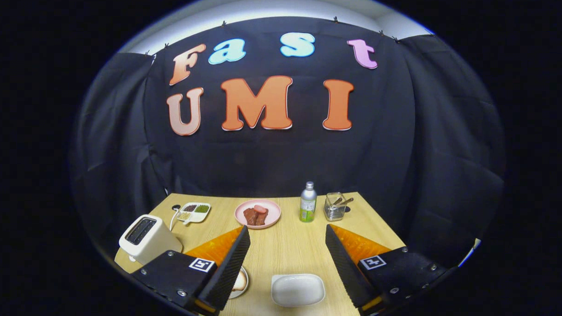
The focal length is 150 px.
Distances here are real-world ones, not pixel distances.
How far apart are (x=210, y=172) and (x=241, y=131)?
13.88 inches

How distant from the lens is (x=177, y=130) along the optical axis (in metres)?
0.803

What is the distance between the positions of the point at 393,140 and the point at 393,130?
0.225 ft

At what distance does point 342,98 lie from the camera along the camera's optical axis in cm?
66.6

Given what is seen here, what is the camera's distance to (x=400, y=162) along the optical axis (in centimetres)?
68.9

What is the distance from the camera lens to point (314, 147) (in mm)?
759

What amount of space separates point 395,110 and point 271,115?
68.7cm

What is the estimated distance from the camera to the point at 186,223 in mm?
494

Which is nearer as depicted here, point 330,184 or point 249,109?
point 249,109

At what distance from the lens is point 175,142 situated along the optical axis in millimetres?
830

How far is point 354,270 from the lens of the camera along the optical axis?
0.187 feet

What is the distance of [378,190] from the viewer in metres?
0.757

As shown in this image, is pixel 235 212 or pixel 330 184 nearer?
pixel 235 212

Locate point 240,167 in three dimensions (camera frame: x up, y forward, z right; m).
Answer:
(-0.059, 0.830, -0.231)

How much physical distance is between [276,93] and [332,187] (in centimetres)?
65.9

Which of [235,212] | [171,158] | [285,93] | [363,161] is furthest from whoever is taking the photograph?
[171,158]

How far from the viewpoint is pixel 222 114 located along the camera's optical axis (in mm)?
744

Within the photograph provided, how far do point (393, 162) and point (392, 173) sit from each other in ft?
0.247

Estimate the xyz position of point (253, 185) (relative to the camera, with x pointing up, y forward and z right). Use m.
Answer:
(-0.184, 0.856, -0.158)

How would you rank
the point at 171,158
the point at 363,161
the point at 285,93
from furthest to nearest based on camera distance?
1. the point at 171,158
2. the point at 363,161
3. the point at 285,93

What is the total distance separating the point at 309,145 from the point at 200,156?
0.649 meters

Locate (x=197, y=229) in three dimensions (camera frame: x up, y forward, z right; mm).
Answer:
(-329, 489, -352)
